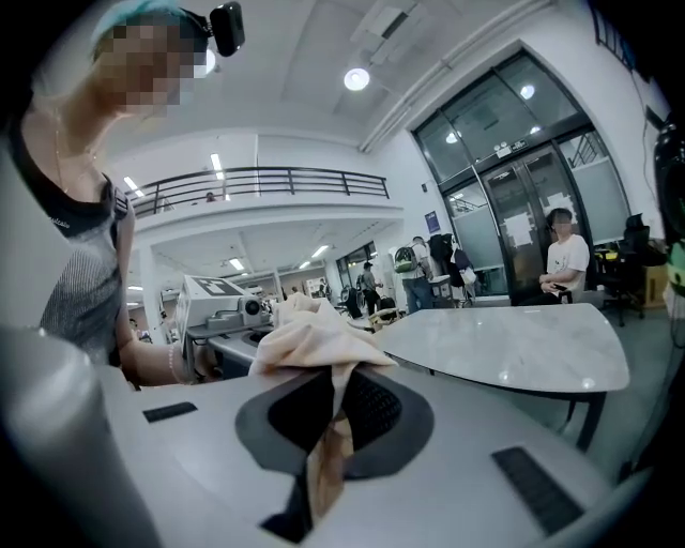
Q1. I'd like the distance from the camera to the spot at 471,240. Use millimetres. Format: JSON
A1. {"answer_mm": 2765}

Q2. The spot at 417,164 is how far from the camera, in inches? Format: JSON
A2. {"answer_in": 119.0}

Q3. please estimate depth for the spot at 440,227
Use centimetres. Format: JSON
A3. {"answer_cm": 301.8}

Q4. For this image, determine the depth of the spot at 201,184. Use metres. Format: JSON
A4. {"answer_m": 2.172}

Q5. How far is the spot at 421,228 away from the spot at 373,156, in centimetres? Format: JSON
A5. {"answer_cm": 262.7}

